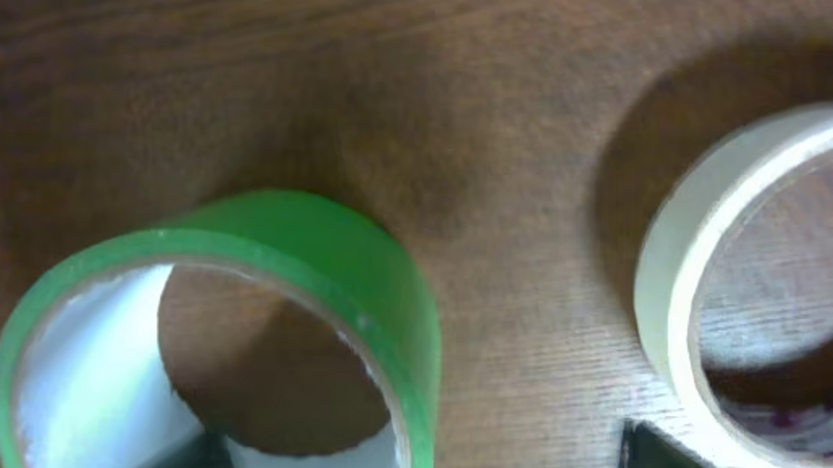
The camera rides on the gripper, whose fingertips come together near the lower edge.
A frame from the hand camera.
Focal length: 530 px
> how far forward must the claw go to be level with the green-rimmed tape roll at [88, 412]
2 cm or so.
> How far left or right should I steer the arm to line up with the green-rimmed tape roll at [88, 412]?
Should be 8 cm left.
